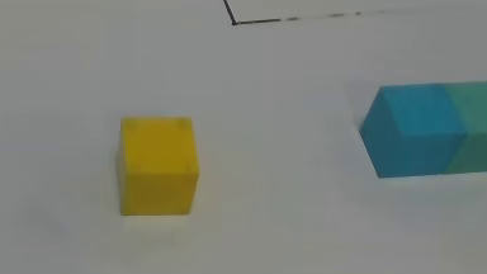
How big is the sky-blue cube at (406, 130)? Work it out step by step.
Actual size ≈ 6.2 cm
Edge pixels: (360, 133), (464, 127)
Apparent size = sqrt((464 - 360)^2 + (133 - 127)^2) = 104 px
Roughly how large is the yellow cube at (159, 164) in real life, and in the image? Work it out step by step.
Actual size ≈ 5.5 cm
Edge pixels: (159, 118), (159, 215)
Apparent size = 215 - 118 = 97 px
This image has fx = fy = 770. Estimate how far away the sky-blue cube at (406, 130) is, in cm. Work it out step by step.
Depth = focal length * actual size / apparent size = 770 * 6.2 / 104 = 45.9 cm
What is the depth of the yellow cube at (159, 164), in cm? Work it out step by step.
Depth = focal length * actual size / apparent size = 770 * 5.5 / 97 = 43.7 cm
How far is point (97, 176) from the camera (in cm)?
45.7
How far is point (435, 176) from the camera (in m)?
0.48
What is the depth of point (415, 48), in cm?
54.6
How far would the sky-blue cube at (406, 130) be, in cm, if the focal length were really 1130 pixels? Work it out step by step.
Depth = focal length * actual size / apparent size = 1130 * 6.2 / 104 = 67.4 cm
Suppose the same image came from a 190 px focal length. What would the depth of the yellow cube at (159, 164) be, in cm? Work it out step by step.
Depth = focal length * actual size / apparent size = 190 * 5.5 / 97 = 10.8 cm
